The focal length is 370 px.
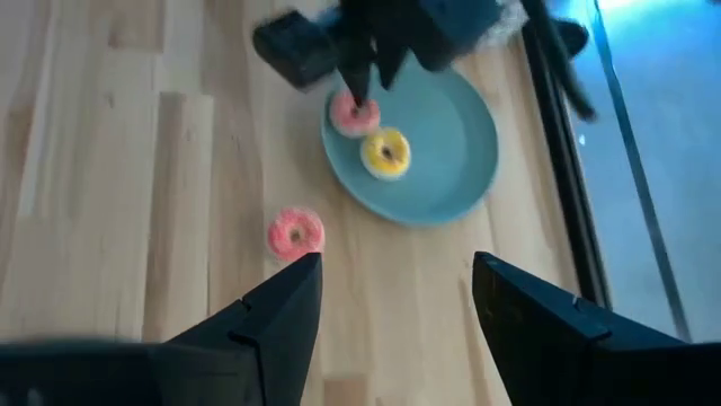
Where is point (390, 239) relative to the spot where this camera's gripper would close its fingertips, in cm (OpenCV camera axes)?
(1.5, 1.5, 22.9)

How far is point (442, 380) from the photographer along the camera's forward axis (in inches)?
12.48

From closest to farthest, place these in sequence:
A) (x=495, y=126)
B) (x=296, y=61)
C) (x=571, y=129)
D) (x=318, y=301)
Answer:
1. (x=318, y=301)
2. (x=296, y=61)
3. (x=495, y=126)
4. (x=571, y=129)

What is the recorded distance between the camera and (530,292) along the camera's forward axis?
7.6 cm

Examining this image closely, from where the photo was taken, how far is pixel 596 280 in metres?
0.373

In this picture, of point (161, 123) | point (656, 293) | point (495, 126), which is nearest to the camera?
point (161, 123)

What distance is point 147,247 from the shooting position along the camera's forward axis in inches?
11.15

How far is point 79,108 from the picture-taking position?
296 mm

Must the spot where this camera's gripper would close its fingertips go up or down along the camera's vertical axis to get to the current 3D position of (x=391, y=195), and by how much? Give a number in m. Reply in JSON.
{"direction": "up", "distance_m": 0.026}

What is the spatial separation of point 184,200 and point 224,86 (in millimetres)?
113

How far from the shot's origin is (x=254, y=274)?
29.9 centimetres

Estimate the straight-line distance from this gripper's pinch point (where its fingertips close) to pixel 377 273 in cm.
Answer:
22.2

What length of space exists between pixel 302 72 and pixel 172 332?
0.212 meters

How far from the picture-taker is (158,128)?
309 millimetres

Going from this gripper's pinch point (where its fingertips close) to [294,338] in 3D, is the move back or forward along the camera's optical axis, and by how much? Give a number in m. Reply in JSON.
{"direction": "back", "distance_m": 0.031}

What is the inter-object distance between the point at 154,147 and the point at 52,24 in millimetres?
139

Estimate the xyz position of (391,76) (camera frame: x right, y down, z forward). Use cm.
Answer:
(2.4, -10.8, 30.9)

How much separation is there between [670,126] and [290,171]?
2.179m

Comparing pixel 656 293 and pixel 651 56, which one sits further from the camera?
pixel 651 56

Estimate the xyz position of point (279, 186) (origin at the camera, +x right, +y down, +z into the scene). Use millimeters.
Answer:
(-73, -15, 324)

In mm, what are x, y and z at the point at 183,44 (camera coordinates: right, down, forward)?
(-166, -147, 335)

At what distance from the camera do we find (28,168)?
276 mm

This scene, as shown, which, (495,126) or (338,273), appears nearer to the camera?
(338,273)

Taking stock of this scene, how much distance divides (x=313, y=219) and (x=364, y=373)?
0.442 ft

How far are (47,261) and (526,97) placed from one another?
48.6 centimetres

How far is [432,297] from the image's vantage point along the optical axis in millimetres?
335

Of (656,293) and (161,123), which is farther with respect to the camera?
(656,293)
